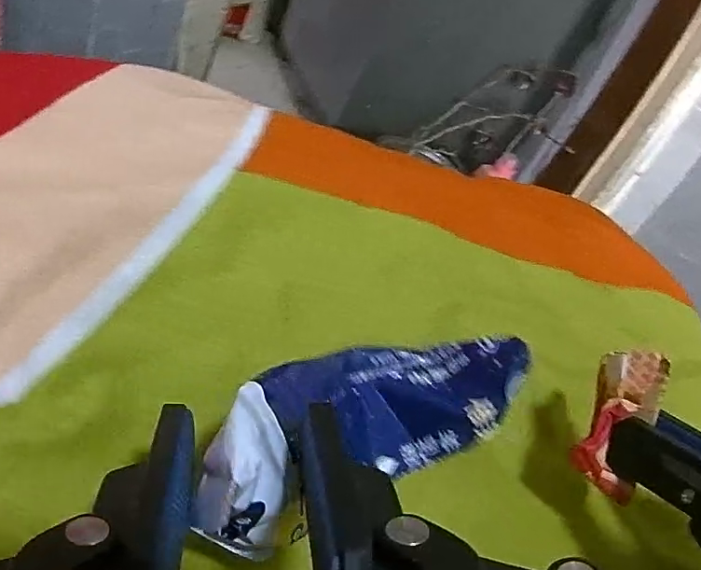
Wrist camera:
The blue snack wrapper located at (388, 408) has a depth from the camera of 14.9 cm.
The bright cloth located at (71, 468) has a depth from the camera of 11.8 cm.
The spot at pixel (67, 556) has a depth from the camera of 6.5 cm.
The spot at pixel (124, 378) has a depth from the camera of 14.3 cm.
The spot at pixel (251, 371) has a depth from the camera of 16.5 cm.
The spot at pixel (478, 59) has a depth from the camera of 109.5 cm.
